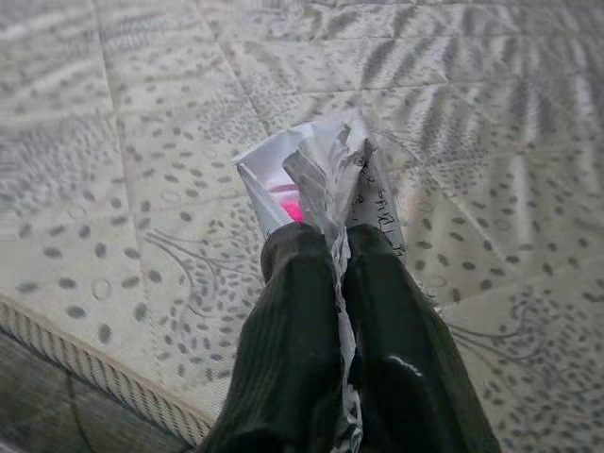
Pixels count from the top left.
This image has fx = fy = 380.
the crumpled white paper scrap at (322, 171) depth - 10.9 cm.
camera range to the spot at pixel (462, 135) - 31.1 cm.
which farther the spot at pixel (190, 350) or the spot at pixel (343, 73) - The spot at pixel (343, 73).
